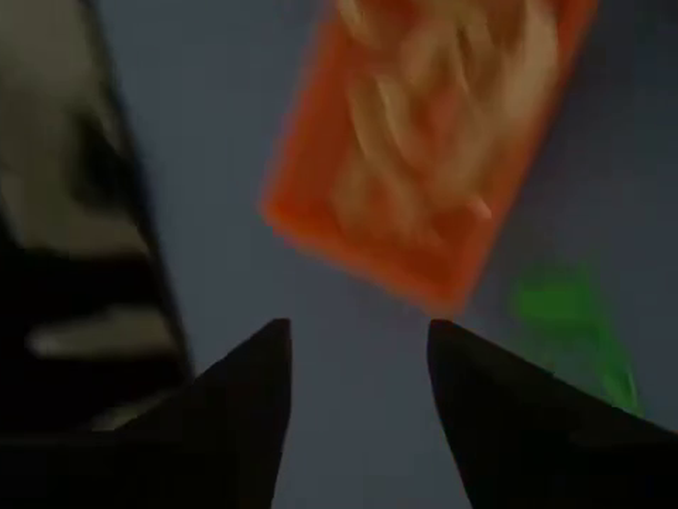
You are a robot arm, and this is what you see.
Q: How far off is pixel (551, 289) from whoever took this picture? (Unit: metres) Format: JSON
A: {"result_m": 0.233}
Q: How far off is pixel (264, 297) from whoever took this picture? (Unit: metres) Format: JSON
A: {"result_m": 0.322}
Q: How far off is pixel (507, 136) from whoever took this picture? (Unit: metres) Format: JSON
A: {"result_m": 0.191}
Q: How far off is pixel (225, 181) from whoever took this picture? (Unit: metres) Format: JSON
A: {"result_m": 0.340}
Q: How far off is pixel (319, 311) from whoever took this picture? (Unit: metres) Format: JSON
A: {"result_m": 0.299}
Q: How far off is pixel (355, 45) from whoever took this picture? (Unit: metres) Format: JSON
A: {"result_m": 0.236}
